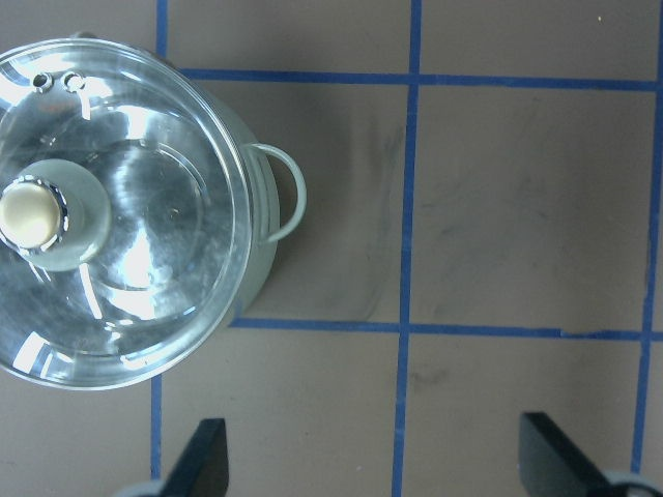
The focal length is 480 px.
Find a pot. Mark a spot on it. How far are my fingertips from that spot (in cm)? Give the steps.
Where the fingertips would meet: at (370, 425), depth ≈ 16.0 cm
Pot: at (141, 230), depth ≈ 41.0 cm
Ahead = object depth - fingertip depth = 41.0 - 16.0 = 25.0 cm
Right of the fingertips ≈ -17.9 cm
Down from the fingertips ≈ -7.3 cm
Straight-line distance = sqrt(ahead^2 + right^2 + down^2) = sqrt(25.0^2 + (-17.9)^2 + (-7.3)^2) = 31.6 cm
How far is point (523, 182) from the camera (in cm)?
46.0
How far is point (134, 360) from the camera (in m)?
0.347
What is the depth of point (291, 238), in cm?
46.8
